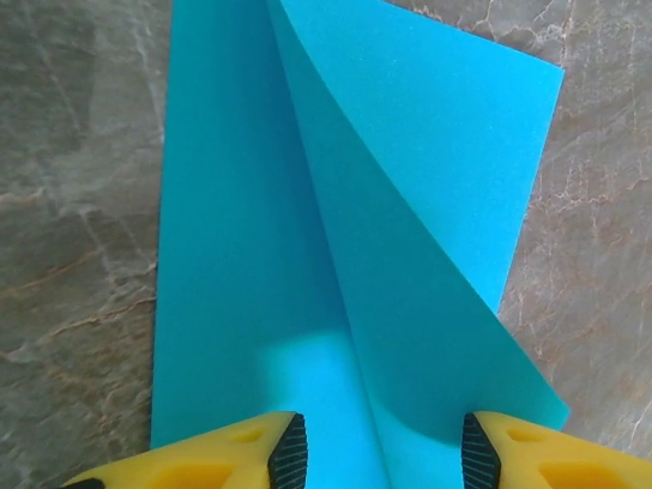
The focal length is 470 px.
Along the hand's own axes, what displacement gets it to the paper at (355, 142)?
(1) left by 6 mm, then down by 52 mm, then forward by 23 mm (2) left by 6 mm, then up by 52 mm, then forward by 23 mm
(2)
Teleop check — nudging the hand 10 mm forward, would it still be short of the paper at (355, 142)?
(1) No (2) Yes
(2)
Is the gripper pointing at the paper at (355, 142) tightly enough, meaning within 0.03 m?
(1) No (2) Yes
(1)
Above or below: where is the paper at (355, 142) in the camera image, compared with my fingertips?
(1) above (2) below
(1)
